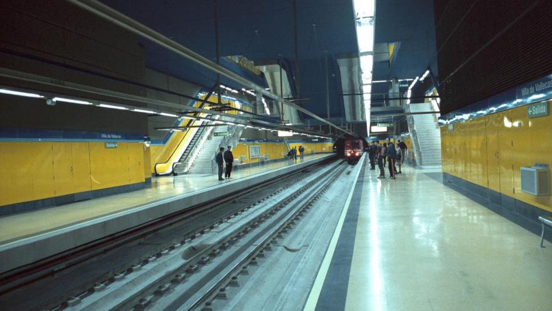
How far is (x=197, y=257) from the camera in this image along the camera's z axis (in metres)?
5.88

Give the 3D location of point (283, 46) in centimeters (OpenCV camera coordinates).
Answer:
(34, -471, 1514)

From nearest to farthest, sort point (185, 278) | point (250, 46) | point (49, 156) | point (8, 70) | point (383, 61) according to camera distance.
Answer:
point (8, 70), point (185, 278), point (49, 156), point (250, 46), point (383, 61)

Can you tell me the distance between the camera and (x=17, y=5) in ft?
29.7

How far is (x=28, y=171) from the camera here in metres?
9.22

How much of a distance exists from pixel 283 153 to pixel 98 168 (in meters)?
29.7

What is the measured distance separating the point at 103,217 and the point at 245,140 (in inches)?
773

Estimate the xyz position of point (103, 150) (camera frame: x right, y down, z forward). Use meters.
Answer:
(-5.78, -0.17, 11.76)

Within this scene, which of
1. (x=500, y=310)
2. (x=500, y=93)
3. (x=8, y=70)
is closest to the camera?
(x=500, y=310)

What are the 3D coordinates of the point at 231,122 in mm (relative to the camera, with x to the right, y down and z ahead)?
(-1655, -1203, 12930)

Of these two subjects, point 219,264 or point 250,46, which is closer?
point 219,264

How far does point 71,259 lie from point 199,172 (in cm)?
1475

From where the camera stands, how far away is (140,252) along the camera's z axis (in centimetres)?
667

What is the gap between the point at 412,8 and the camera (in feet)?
38.2

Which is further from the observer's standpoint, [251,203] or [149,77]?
[149,77]

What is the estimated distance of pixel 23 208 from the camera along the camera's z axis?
9031 mm

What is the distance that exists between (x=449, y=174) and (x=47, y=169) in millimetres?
12144

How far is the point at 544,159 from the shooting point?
5.36 meters

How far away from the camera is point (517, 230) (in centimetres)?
548

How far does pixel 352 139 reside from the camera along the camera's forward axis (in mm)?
31891

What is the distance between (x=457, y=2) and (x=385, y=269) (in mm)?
7950

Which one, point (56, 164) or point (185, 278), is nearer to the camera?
point (185, 278)

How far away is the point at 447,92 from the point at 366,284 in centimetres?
945
